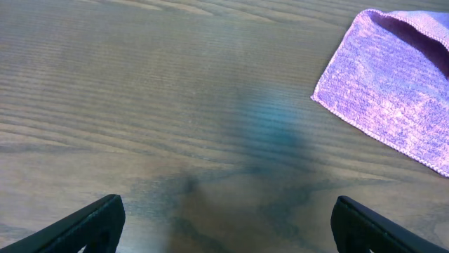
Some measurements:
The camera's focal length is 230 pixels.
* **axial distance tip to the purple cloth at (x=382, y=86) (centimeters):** 15.2
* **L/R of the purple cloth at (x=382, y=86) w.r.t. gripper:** right
